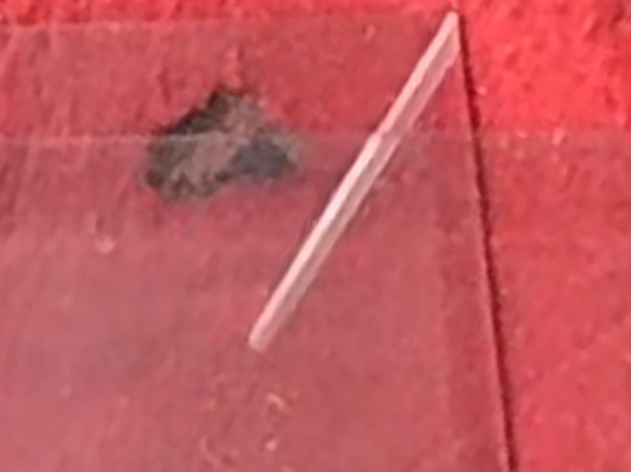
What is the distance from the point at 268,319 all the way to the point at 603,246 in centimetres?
15.3

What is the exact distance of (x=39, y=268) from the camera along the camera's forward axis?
0.697 m

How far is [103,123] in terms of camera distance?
29.13 inches

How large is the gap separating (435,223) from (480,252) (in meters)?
0.024

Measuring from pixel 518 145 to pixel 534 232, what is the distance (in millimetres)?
50

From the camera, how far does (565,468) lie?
2.123 ft

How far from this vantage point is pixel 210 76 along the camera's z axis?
2.479 feet

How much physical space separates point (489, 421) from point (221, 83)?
0.215 meters

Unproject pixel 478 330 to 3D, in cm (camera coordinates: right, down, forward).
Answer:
(7.0, 4.1, 67.9)

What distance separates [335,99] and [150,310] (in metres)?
0.144

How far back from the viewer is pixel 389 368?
0.670 meters

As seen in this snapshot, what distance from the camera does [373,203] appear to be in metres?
0.716

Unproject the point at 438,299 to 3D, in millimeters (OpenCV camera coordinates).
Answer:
(54, 28, 689)

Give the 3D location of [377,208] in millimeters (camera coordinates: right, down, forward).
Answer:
(29, -13, 715)

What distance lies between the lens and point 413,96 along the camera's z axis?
2.454 feet

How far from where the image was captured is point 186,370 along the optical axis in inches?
26.38

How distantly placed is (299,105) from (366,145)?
40mm

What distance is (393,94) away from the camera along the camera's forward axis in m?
0.749
